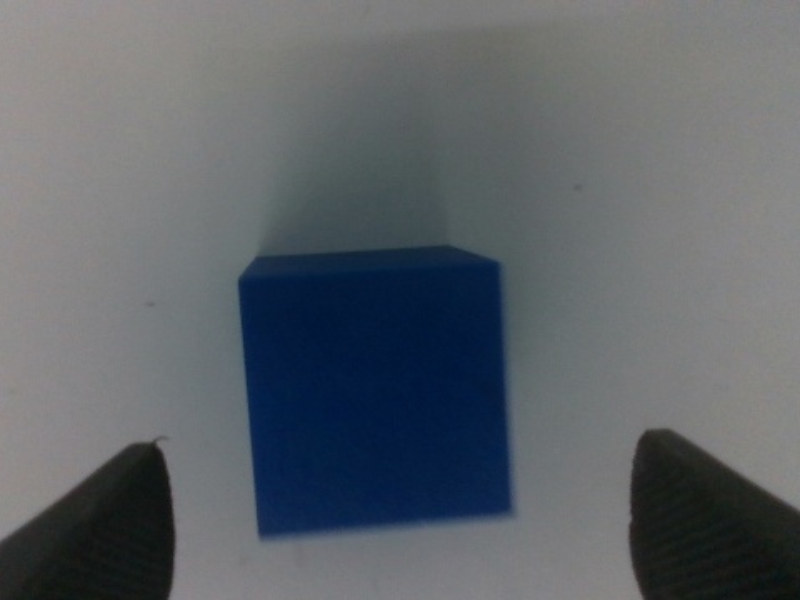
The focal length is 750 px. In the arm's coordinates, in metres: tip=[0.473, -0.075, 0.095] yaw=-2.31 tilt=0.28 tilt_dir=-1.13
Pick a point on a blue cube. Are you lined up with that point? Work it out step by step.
Blue cube: pixel (375, 392)
Where the gripper would land: (387, 435)
Error right in the picture ~ -0.002 m
Error up in the picture ~ 0.008 m
Picture right, in the arm's axes = (cos(yaw), sin(yaw)) = (cos(-2.31), sin(-2.31)) = (-0.674, -0.739)
Picture up, in the arm's axes = (-sin(yaw), cos(yaw)) = (0.739, -0.674)
Move = error right * picture right + error up * picture up = -0.002 * (-0.674, -0.739) + 0.008 * (0.739, -0.674) = (0.007, -0.004) m
Target = tip + move = (0.473, -0.075) + (0.007, -0.004) = (0.480, -0.079) m
Distance to move = sqrt(0.007**2 + (-0.004)**2) = 0.008 m
Lined up (within 0.02 m)? 0.008 < 0.02, so yes
